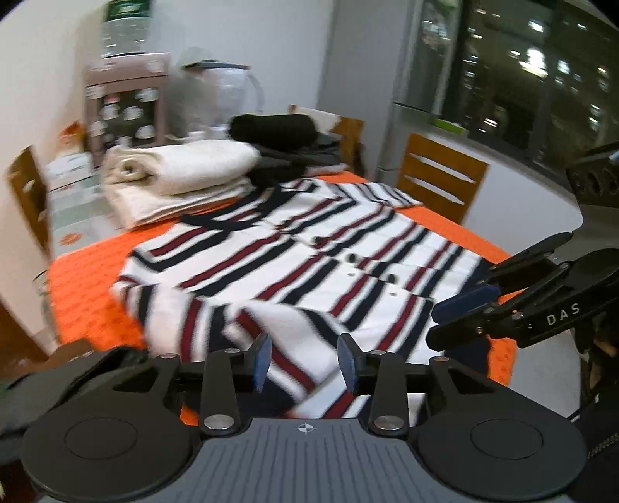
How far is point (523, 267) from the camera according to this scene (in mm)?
175

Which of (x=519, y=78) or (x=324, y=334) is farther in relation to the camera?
(x=519, y=78)

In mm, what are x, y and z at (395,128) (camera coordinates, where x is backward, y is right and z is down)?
(-1350, 475, -737)

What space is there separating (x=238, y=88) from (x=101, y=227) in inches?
24.72

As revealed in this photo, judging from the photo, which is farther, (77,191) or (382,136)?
(382,136)

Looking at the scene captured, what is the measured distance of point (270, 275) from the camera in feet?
1.274

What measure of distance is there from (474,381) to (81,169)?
0.911 meters

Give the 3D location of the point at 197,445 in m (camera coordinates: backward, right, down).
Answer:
(-0.052, -0.023, 0.038)

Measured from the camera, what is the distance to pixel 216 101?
0.775 metres

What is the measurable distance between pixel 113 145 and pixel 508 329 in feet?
3.296

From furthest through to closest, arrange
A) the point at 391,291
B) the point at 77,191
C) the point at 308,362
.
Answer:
the point at 77,191 → the point at 391,291 → the point at 308,362

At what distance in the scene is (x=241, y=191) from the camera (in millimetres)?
576

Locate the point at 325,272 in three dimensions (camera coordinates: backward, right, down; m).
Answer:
(-0.412, 0.028, 0.005)

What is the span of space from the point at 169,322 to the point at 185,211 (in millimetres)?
306

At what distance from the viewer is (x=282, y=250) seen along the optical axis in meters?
0.438

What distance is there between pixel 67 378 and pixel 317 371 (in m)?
0.216

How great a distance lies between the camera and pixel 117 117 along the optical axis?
0.656 meters

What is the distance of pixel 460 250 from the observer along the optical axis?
1.727 feet

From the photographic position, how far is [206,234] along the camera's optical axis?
434 mm

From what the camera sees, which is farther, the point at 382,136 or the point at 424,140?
the point at 382,136

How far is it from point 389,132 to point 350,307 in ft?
4.335

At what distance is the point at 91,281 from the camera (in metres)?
0.329

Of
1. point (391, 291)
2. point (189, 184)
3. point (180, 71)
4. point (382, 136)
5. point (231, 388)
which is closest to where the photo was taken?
point (231, 388)
